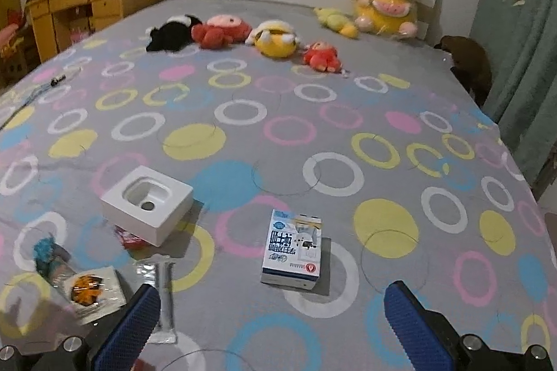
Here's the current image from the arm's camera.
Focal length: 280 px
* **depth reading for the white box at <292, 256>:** 0.302 meters
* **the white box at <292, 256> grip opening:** 0.062 meters
